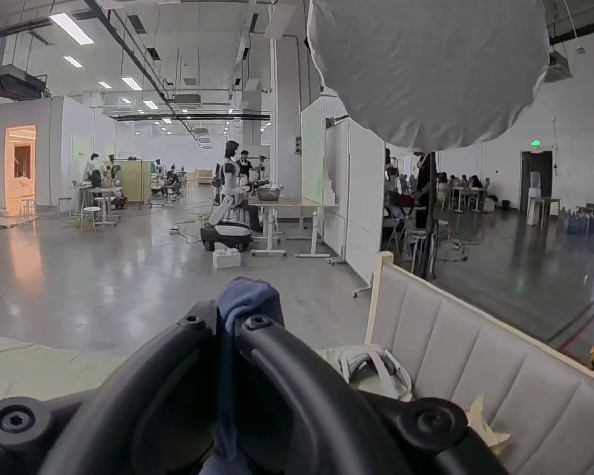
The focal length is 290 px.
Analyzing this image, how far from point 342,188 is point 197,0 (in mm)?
5217

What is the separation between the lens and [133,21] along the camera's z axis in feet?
15.687

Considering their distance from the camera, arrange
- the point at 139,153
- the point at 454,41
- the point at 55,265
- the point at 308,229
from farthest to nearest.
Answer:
the point at 139,153 → the point at 308,229 → the point at 55,265 → the point at 454,41

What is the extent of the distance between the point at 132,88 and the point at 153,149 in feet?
5.710

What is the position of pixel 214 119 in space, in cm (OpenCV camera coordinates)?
(-190.2, -281.1, 629.8)

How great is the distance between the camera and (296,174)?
18.983ft

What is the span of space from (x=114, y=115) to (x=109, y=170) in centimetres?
156.0

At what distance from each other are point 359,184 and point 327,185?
720 mm

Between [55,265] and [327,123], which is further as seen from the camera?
[327,123]

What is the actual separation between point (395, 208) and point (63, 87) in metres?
7.752

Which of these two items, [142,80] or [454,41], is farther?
[142,80]

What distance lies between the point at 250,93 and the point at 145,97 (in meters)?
2.702

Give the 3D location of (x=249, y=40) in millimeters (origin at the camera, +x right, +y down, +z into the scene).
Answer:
(-939, -4772, 5892)

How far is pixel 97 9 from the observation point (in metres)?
2.527

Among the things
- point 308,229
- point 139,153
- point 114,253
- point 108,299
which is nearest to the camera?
point 108,299

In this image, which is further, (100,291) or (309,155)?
(309,155)

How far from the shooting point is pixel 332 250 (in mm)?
4224

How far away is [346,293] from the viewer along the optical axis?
285.6 cm

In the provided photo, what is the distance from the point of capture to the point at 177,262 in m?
3.424

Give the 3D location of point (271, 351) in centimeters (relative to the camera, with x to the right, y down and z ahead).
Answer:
(-0.6, 3.3, 8.1)

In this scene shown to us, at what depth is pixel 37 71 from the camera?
410.7 cm

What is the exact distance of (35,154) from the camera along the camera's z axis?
456.4 cm

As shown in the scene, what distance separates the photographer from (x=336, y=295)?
2.833 m
